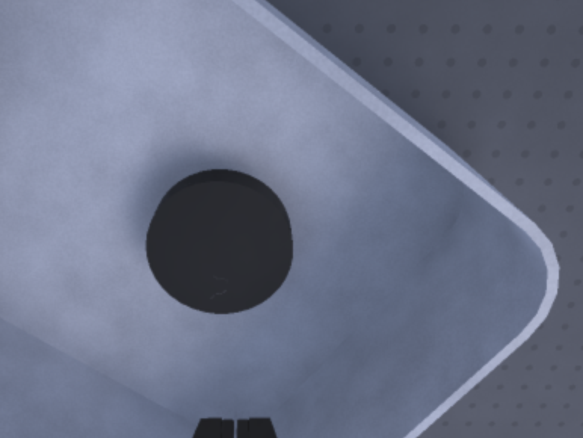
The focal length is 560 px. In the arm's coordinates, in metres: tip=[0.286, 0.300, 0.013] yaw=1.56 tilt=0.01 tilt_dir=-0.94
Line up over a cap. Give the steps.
Cap: at (219, 242)
Going straight down, the gripper lands at: (246, 232)
Offset right in the image ~ -0.010 m
Offset up in the image ~ -0.004 m
Image right, in the arm's axes = (cos(yaw), sin(yaw)) = (cos(1.56), sin(1.56)) = (0.011, 1.000)
Image up, in the arm's axes = (-sin(yaw), cos(yaw)) = (-1.000, 0.011)
Move = offset right * image right + offset up * image up = -0.010 * (0.011, 1.000) + (-0.004) * (-1.000, 0.011) = (0.004, -0.010) m
New position = tip + move = (0.286, 0.300) + (0.004, -0.010) = (0.290, 0.290) m
Distance to move = sqrt(0.004**2 + (-0.010)**2) = 0.011 m
Lined up to begin with (within 0.02 m)? 0.011 < 0.02, so yes
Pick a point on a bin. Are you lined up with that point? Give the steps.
Bin: at (62, 195)
Going straight down, the gripper lands at: (246, 232)
Offset right in the image ~ -0.068 m
Offset up in the image ~ 0.008 m
Image right, in the arm's axes = (cos(yaw), sin(yaw)) = (cos(1.56), sin(1.56)) = (0.011, 1.000)
Image up, in the arm's axes = (-sin(yaw), cos(yaw)) = (-1.000, 0.011)
Move = offset right * image right + offset up * image up = -0.068 * (0.011, 1.000) + 0.008 * (-1.000, 0.011) = (-0.009, -0.068) m
New position = tip + move = (0.286, 0.300) + (-0.009, -0.068) = (0.277, 0.232) m
Distance to move = sqrt((-0.009)**2 + (-0.068)**2) = 0.069 m
Lined up (within 0.02 m)? 0.069 >= 0.02, so no
